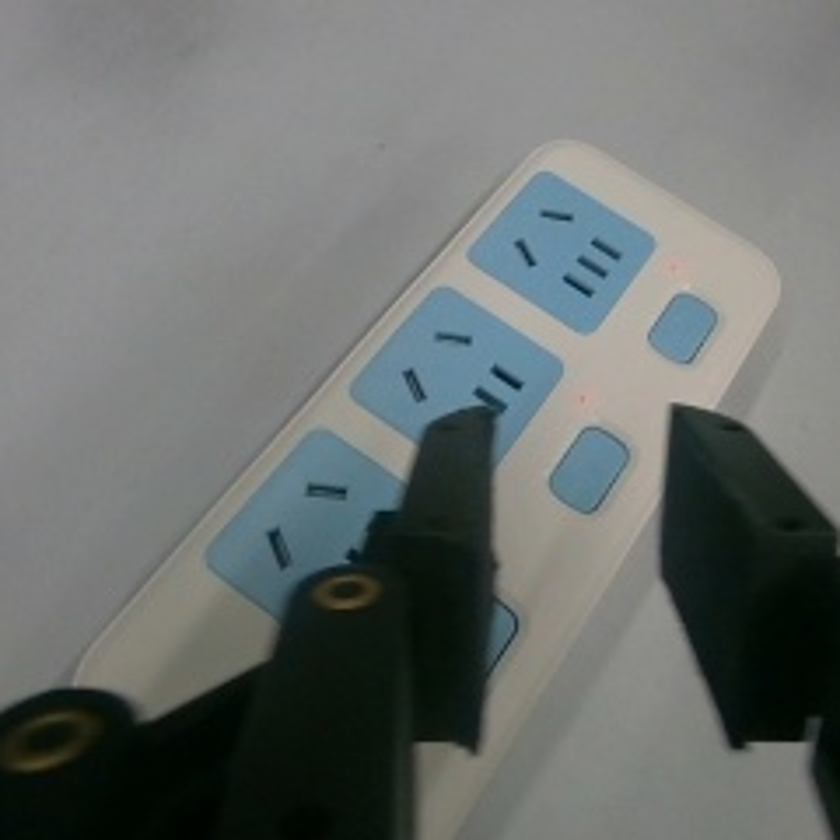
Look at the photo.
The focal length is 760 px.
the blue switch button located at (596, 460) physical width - 0.5 in
